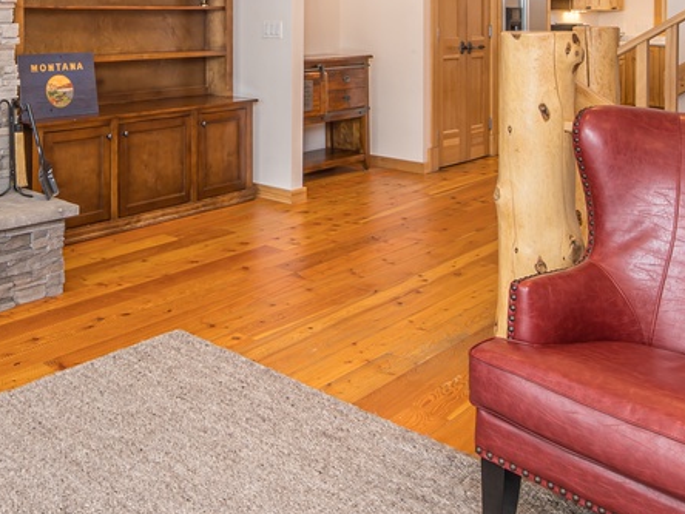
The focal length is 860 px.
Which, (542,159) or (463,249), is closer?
(542,159)

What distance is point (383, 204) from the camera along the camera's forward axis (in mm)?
5938

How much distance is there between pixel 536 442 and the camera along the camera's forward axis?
1989 mm

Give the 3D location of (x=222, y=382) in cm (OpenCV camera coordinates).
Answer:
(-42, 43, 297)

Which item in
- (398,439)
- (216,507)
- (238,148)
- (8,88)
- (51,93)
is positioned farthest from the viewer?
(238,148)

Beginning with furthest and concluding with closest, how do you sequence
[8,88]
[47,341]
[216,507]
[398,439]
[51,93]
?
[51,93] → [8,88] → [47,341] → [398,439] → [216,507]

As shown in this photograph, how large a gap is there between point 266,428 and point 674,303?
1169mm

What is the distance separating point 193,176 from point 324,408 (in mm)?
2864

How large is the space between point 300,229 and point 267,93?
1164mm

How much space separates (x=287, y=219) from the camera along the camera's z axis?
17.6 ft

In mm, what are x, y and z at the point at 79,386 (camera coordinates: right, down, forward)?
(-893, 444, 2844)

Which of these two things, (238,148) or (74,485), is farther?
(238,148)

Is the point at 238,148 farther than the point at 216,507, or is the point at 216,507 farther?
the point at 238,148

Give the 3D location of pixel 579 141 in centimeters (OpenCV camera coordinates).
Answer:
(60, -31, 239)

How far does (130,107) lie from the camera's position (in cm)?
516

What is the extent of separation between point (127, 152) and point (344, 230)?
136 centimetres

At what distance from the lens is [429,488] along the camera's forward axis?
7.90 ft

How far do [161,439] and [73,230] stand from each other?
2382mm

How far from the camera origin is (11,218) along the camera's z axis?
3.48 m

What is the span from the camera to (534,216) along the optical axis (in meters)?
3.10

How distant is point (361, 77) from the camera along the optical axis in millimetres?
7074

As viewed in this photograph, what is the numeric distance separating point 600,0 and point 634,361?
31.9 ft

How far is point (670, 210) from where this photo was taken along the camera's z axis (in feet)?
7.66
